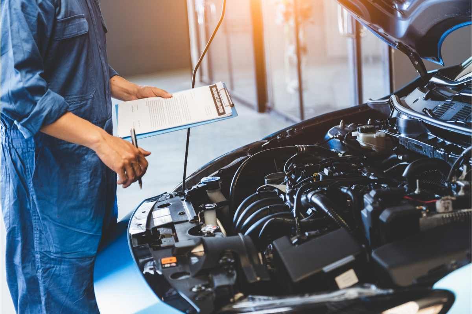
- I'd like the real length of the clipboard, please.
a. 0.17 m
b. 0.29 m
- b
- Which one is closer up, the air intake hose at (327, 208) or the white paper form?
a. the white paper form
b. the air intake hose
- b
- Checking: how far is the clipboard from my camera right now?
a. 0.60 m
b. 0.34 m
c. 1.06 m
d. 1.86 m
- d
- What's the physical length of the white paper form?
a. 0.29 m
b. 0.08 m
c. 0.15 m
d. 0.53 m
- a
